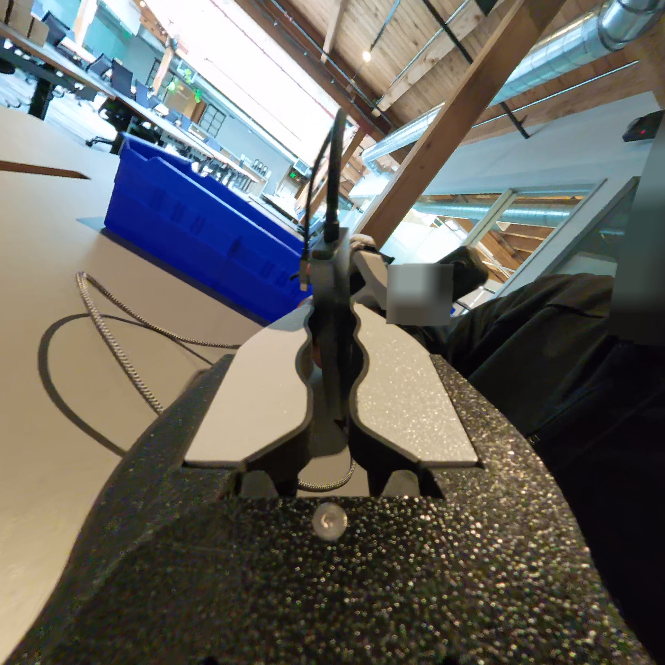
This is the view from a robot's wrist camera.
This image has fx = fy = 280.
**Depth reading at pixel <99, 195>?
A: 57.8 cm
B: 38.8 cm**
B

**I'd like the distance from the camera to pixel <329, 460>.
A: 23.7 cm
B: 14.7 cm**
A

**Does pixel <289, 373> sit beyond the 4 cm mark from the camera?
A: Yes
B: No**
A

**Now find how far pixel <57, 85> is from pixel <329, 460>.
A: 596.7 cm
B: 304.6 cm**
B

**camera to pixel <569, 130> distance pls
A: 263.1 cm
B: 159.4 cm**
A

**Let me know how far beyond pixel <67, 396> pixel <57, 85> sits along the viewing direction.
A: 363.4 cm
B: 250.8 cm
C: 173.1 cm
D: 526.5 cm**
C

**How far off is pixel <86, 7> from whoever took this picture?
A: 721.2 cm
B: 414.8 cm
C: 238.5 cm
D: 137.2 cm**
B

